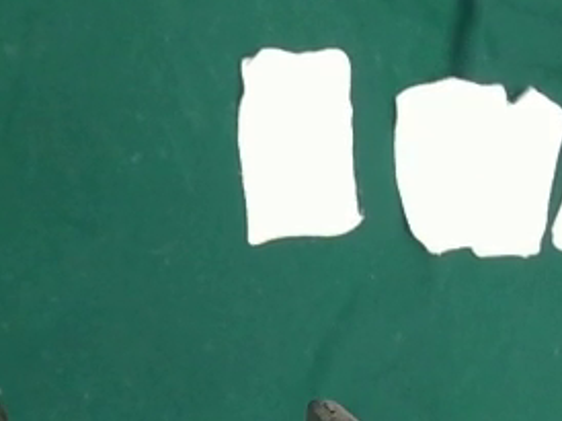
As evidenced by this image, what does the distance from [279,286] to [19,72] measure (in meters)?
0.13

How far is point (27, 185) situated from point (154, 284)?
0.06 metres

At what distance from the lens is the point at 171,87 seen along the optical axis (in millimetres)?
274

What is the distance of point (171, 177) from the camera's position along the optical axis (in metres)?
0.28

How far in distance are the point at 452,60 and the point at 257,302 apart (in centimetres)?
13.6

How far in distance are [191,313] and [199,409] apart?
38 mm

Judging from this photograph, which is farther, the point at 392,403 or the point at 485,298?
the point at 485,298

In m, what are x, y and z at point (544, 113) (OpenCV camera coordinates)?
(0.121, -0.044, 0.390)

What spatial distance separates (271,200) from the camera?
0.992 ft

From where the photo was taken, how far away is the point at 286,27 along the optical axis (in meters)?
0.30

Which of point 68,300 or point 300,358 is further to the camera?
point 300,358

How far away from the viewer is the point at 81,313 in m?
0.26

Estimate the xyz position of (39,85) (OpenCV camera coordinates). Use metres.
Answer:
(-0.075, -0.039, 0.247)

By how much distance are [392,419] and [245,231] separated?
0.388ft

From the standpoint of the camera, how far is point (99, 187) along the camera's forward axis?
0.26 meters

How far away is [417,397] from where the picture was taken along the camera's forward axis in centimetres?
36.0

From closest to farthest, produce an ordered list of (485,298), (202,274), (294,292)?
(202,274) < (294,292) < (485,298)

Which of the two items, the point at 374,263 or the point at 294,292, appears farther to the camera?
the point at 374,263

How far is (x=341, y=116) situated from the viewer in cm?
31.9

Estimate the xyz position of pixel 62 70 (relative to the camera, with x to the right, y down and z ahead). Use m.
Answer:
(-0.069, -0.044, 0.251)

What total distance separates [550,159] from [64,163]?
0.24m

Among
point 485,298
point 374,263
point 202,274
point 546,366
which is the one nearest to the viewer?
point 202,274

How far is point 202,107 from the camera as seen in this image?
0.925 feet
